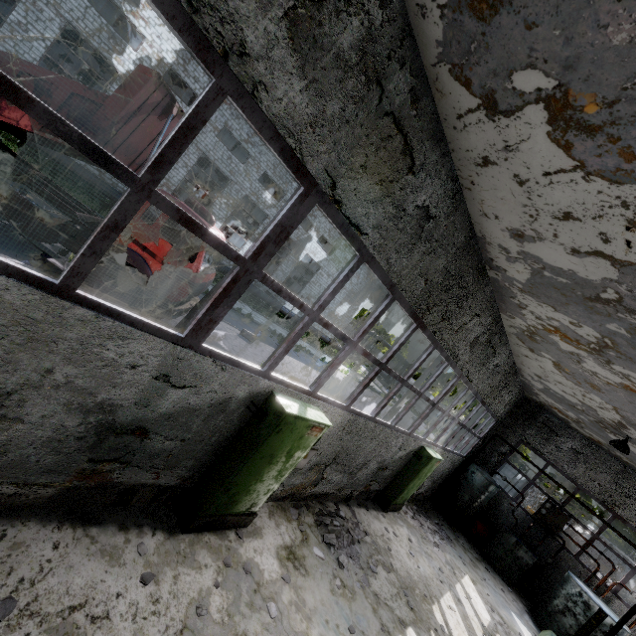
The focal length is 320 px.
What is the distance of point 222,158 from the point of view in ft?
80.8

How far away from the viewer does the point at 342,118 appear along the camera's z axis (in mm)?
3436

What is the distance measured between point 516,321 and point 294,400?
643 centimetres

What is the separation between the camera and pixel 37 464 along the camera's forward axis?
3.52 m

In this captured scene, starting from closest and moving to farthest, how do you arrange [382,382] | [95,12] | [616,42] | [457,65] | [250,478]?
[616,42] < [457,65] < [250,478] < [95,12] < [382,382]

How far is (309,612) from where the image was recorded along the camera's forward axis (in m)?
5.26

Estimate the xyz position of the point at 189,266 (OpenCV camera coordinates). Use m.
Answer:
(-3.50, -1.39, 8.64)

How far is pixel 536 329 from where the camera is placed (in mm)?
7824

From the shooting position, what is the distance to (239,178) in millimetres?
26094

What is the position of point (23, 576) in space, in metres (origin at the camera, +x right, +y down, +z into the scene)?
(-3.00, 2.63, 3.23)

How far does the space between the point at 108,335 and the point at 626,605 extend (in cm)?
1910

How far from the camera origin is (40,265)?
8523 millimetres

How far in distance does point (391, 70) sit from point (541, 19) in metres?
1.39

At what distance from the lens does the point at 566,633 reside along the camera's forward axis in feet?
36.0

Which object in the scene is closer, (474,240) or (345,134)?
(345,134)

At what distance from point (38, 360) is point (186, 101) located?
4063 cm

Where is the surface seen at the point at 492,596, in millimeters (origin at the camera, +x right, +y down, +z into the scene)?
(6020, 9622, 10977)

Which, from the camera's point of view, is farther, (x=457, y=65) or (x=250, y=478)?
(x=250, y=478)

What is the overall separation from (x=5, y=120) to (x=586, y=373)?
600 inches

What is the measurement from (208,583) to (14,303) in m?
4.39

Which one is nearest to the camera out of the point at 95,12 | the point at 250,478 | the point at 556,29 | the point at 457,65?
the point at 556,29

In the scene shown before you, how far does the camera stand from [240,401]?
15.8 feet
